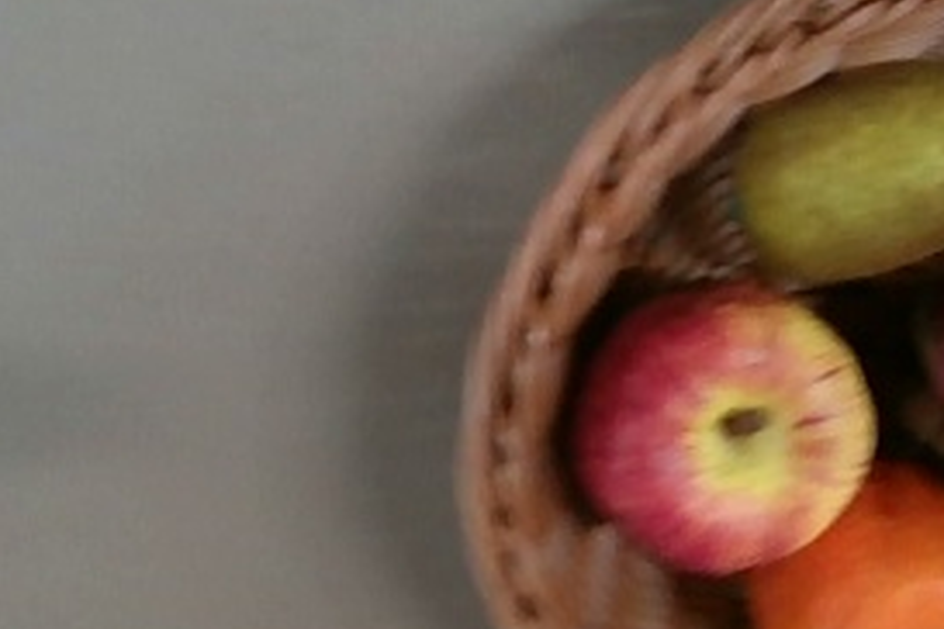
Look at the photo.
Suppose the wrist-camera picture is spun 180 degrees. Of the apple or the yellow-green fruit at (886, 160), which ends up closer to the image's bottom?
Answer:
the yellow-green fruit
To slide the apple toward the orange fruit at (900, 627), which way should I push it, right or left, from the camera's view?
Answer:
right
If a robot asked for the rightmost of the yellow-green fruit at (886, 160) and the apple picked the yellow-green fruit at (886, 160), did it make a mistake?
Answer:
no
